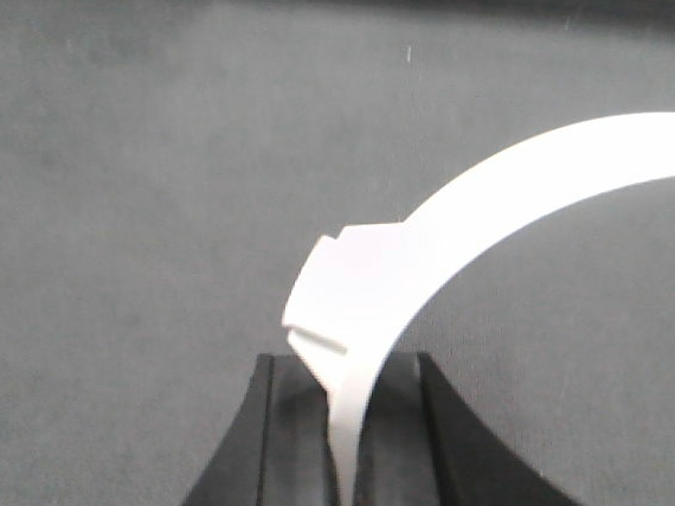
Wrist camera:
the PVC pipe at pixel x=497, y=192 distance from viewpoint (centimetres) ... 10
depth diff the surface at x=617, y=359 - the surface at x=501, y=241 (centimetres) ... -8
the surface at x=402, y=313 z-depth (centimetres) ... 10
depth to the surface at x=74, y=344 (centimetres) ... 47
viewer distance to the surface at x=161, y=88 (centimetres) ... 70
